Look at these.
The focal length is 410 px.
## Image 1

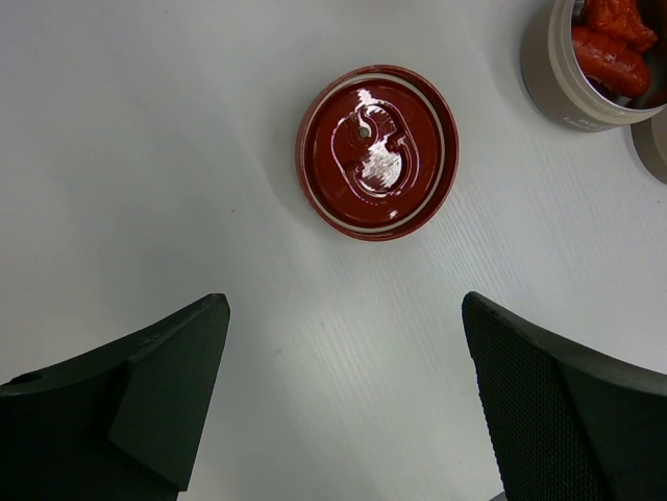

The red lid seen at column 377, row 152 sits 28.3 cm from the camera.
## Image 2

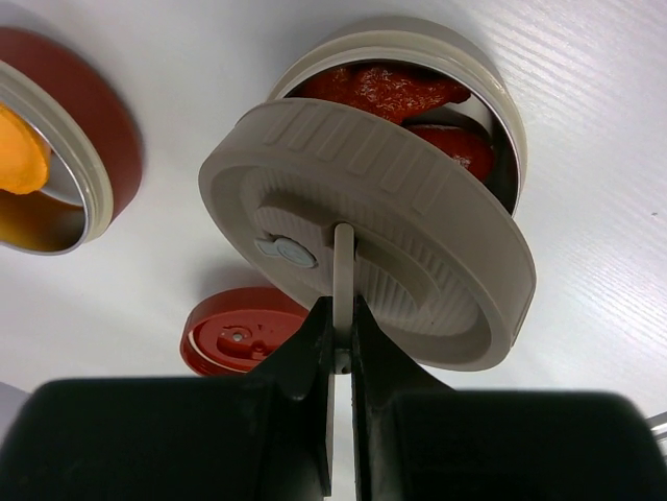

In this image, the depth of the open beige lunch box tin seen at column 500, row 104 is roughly 14.5 cm.
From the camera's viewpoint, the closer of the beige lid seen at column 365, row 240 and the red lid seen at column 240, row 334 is the beige lid.
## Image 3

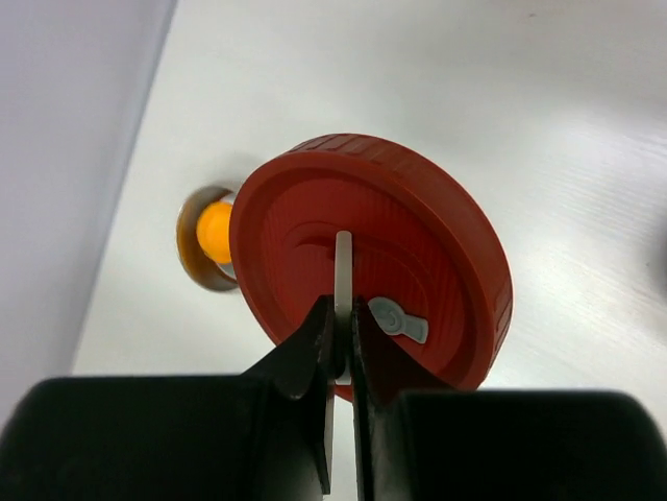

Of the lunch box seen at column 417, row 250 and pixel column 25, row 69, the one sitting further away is pixel column 25, row 69.
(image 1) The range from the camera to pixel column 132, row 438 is 8.5 cm.
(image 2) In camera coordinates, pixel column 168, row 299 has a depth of 33.7 cm.
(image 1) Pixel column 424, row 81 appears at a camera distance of 26.9 cm.
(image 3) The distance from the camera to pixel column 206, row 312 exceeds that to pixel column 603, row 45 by 17.6 cm.
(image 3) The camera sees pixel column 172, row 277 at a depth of 50.6 cm.
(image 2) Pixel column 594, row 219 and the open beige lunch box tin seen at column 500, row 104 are 11.0 cm apart.
